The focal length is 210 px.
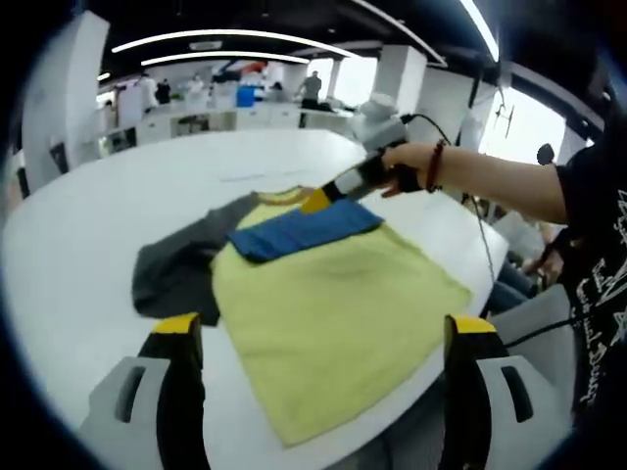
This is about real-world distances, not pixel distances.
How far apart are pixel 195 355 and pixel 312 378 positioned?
6.17 inches

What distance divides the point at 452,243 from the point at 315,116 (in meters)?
3.498

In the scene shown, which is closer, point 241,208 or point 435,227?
point 241,208

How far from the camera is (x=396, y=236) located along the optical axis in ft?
1.340

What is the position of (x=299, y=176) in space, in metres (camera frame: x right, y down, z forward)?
(-0.062, -0.151, 0.573)

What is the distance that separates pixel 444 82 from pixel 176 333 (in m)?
5.453

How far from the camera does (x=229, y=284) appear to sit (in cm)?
25.6

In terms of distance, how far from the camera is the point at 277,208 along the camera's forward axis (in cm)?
41.9

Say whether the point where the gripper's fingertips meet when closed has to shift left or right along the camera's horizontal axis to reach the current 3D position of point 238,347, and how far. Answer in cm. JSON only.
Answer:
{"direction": "left", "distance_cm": 9.0}

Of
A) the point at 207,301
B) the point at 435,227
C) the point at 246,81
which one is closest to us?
the point at 207,301

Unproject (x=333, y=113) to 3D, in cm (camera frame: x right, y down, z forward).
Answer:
(17.9, -168.7, 265.6)

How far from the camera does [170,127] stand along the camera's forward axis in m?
1.572

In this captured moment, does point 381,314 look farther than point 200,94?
No

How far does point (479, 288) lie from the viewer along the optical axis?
0.323 m

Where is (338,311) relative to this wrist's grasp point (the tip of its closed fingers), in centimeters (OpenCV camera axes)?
(2.5, 5.6, 13.2)

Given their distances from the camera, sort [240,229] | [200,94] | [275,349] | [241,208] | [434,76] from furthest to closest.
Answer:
[434,76] > [200,94] > [241,208] > [240,229] > [275,349]

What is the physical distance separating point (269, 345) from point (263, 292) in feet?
0.248

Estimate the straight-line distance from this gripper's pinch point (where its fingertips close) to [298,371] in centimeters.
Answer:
11.9

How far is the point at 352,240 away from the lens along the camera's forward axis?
15.00 inches

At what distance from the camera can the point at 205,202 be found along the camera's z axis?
1.306 ft

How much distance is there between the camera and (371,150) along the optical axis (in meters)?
0.267

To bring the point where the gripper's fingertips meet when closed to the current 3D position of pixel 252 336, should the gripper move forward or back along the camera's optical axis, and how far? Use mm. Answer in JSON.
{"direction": "forward", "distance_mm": 83}

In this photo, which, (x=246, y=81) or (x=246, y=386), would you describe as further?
(x=246, y=81)

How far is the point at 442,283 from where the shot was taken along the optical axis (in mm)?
324

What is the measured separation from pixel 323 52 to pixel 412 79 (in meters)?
3.245

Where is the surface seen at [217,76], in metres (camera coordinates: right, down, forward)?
(-3.036, -4.515, 4.298)

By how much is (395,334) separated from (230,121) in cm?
280.2
